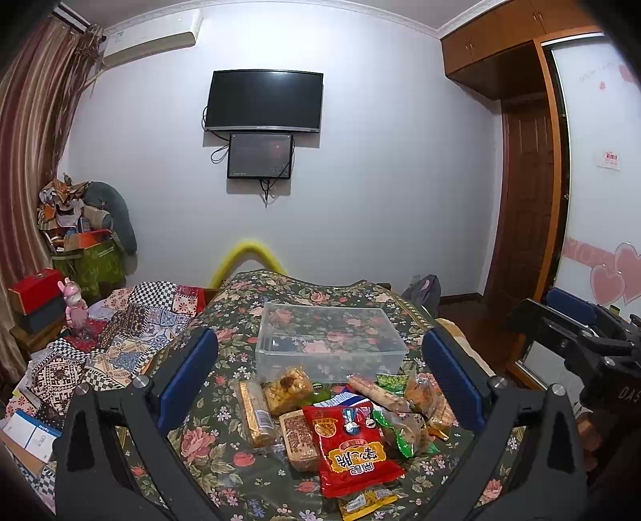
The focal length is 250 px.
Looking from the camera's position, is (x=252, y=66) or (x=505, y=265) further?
(x=505, y=265)

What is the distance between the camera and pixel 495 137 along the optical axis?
5.562ft

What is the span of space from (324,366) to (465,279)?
2.145 meters

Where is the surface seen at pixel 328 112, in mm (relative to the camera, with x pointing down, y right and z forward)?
(-961, 49, 1419)

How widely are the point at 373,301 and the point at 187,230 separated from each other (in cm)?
129.5

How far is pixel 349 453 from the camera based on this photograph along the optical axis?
19.6 centimetres

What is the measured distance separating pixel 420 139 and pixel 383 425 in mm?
1848

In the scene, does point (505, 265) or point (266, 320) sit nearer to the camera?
point (266, 320)

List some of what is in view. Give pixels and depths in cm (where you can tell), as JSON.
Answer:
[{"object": "floral cloth", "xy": [224, 461]}, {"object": "patchwork blanket", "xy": [120, 341], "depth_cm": 59.8}, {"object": "red bag", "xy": [353, 449], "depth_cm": 20.2}, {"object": "clear plastic box", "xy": [329, 341]}]

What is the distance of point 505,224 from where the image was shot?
5.722ft

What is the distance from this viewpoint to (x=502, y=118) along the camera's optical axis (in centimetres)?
157.6

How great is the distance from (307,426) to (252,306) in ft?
1.446

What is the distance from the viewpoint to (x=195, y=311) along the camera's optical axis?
0.919 meters

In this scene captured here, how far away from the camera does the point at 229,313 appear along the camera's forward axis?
0.607m

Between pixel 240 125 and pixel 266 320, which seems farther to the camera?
pixel 240 125

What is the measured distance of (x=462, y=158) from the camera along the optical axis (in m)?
1.685

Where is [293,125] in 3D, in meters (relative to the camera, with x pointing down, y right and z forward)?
(-0.818, -0.168, 1.346)

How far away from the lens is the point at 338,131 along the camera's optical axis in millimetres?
1467
